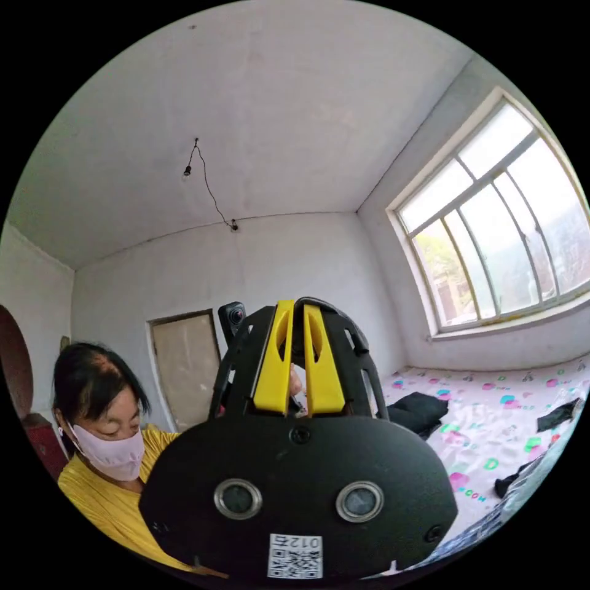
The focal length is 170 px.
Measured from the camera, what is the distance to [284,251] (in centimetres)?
266.4

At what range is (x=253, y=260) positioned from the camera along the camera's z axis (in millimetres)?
2571

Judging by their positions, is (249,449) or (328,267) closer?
(249,449)

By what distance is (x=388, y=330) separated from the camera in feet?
8.66

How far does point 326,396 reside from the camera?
2.40 inches

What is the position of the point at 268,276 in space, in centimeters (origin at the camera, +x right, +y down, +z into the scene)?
(-38.0, -35.7, 254.6)

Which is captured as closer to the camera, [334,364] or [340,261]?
[334,364]

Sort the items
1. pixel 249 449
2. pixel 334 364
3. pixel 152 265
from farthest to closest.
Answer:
pixel 152 265, pixel 334 364, pixel 249 449

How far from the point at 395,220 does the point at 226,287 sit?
289.9 centimetres

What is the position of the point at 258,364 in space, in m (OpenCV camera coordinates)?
(-0.016, 0.029, 0.072)

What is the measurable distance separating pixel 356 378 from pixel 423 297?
2.81 meters

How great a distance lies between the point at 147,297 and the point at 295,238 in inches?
103.10

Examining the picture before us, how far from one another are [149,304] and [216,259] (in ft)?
4.37

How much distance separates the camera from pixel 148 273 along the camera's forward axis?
2.22m

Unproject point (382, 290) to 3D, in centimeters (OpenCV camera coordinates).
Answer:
(153.9, -16.9, 277.3)

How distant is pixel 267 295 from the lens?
2484 millimetres

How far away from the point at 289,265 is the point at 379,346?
6.387 ft

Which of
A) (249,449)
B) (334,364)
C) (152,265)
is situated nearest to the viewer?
(249,449)

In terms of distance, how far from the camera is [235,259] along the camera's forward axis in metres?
2.53

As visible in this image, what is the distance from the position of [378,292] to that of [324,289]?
98.2 centimetres

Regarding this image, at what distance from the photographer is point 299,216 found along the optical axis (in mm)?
2859

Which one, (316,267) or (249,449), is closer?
(249,449)

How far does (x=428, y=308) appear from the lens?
2108 mm
